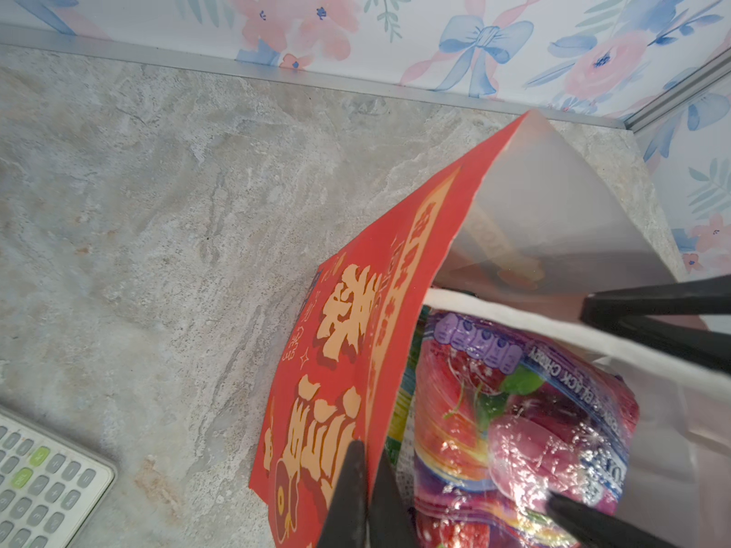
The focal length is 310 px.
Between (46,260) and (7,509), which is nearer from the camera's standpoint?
(7,509)

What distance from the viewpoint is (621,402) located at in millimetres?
148

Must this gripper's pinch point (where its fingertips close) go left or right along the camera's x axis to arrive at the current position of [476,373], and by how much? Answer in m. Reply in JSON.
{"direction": "right", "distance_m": 0.044}

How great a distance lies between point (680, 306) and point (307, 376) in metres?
0.162

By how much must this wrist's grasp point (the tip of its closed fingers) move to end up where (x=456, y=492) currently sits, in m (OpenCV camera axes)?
(0.033, 0.023, 0.018)

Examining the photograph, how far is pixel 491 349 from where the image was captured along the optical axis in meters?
0.124

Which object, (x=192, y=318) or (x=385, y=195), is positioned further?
(x=385, y=195)

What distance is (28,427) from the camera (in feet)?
0.740

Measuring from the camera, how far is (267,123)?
37.2 cm

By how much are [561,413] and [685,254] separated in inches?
31.43

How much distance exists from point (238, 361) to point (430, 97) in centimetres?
45.0

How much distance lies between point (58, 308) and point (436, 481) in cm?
32.3

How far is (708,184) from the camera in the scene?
612mm

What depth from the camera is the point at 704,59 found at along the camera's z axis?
573 millimetres

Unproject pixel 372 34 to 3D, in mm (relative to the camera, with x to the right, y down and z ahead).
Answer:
(9, -291, 406)

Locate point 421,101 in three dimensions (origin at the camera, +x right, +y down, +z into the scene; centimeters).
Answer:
(8.7, -25.1, 48.2)

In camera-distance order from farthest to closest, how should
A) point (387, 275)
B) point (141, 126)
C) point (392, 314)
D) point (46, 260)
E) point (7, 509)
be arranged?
point (141, 126), point (46, 260), point (7, 509), point (387, 275), point (392, 314)

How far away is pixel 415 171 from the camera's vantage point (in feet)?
1.409

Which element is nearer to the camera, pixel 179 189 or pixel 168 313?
pixel 168 313

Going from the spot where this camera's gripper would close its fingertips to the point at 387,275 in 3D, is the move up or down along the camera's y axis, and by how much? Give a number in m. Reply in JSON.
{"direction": "up", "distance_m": 0.052}

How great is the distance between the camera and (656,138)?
681mm

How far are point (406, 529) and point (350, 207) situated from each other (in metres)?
0.343

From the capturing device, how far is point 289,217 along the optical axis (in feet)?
1.147

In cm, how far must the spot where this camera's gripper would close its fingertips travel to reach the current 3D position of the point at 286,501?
8.6

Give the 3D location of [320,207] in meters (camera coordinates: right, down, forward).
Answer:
(-0.054, -0.073, 0.366)

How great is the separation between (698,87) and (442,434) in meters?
0.893

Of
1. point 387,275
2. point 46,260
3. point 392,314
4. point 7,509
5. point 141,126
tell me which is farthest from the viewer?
point 141,126
